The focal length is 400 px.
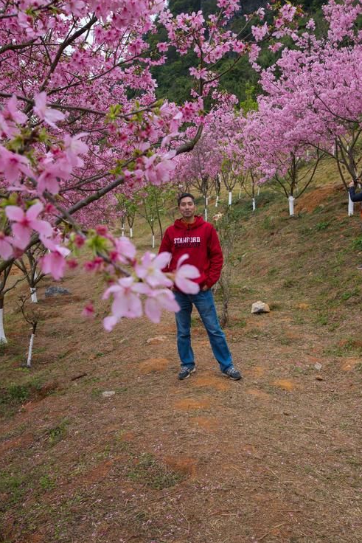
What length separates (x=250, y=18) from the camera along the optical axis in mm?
4365

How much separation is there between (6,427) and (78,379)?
122 cm

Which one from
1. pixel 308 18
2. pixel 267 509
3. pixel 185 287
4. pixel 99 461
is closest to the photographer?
pixel 185 287

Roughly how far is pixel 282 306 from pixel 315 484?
17.7 ft

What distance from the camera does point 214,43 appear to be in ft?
15.1

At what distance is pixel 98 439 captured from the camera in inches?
141

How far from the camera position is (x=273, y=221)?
589 inches

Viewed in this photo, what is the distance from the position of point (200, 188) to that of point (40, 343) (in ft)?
51.5

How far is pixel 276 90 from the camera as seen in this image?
14.5 meters

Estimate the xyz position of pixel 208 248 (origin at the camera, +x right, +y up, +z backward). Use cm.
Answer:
(29, 24, -423)

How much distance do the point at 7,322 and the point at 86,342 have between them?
16.6 feet

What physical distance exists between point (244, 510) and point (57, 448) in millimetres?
1913

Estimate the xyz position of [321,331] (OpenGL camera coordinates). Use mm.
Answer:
(2273, -974, -6499)

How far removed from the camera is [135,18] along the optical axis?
2805 mm

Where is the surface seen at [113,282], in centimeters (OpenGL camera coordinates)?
(-17, -3, -103)

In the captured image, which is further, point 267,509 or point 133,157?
point 267,509

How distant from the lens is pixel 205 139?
2182cm

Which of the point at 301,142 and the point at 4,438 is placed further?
the point at 301,142

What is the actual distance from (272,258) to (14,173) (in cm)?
1089

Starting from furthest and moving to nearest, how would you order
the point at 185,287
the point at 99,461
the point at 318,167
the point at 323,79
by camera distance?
the point at 318,167
the point at 323,79
the point at 99,461
the point at 185,287

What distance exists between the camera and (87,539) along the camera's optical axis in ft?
8.04

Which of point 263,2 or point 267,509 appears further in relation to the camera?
point 263,2

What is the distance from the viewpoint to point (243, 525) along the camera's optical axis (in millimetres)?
2416
